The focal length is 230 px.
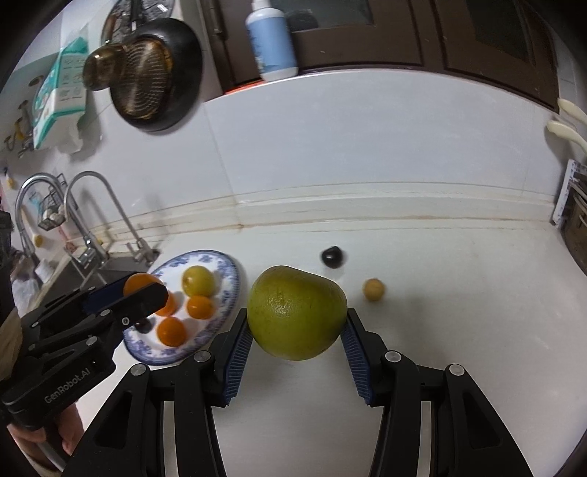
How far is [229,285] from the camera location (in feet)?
0.993

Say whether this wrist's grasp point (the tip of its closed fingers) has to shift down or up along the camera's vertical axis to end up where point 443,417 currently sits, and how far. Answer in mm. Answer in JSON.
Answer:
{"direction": "down", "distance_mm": 18}

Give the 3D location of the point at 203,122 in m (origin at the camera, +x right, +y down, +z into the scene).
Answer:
(-0.157, -0.219, 0.312)

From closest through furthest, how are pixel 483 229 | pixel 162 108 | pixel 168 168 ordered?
pixel 162 108
pixel 483 229
pixel 168 168

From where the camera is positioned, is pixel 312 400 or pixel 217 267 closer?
pixel 312 400

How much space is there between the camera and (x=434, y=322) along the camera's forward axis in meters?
0.211

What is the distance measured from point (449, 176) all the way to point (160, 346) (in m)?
0.507

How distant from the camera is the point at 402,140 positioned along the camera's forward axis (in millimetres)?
285

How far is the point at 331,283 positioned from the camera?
0.335 feet

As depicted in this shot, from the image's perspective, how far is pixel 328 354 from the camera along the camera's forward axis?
0.215 meters

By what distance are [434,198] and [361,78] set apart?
0.727 feet

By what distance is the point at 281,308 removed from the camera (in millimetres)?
91

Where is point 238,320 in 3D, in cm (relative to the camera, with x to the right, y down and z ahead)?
(-2.8, 3.3, 10.5)

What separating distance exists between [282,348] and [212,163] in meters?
0.368

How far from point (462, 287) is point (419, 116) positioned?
24.7cm

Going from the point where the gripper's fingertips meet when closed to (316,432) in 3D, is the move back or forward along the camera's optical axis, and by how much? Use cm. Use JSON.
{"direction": "forward", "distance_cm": 2.5}

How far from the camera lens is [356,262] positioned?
30.6 centimetres

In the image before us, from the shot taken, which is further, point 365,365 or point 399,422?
point 365,365

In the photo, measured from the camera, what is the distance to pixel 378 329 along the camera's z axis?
0.224 meters

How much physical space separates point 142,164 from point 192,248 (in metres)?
0.227

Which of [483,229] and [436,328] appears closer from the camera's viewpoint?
[436,328]

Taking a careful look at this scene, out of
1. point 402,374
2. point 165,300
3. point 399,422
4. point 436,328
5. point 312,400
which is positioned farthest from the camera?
point 436,328

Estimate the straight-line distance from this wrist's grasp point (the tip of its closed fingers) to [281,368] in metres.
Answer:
0.118

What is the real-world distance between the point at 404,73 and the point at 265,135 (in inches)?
9.17

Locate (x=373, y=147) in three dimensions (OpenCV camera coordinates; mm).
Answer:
(117, -159, 303)

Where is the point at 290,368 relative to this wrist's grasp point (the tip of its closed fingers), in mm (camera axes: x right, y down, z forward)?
(-8, 82, 81)

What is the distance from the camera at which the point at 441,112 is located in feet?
0.772
